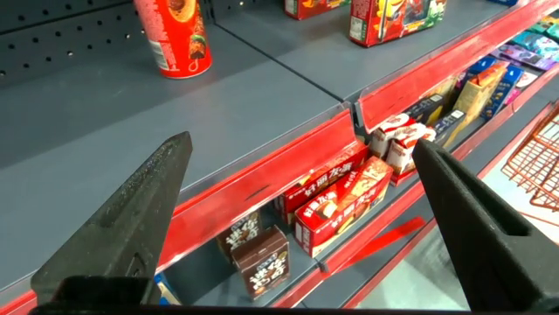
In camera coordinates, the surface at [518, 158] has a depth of 28.3 inches.
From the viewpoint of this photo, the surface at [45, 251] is 8.1 inches away.
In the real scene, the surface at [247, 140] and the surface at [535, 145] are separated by 29.7 inches, point to point.
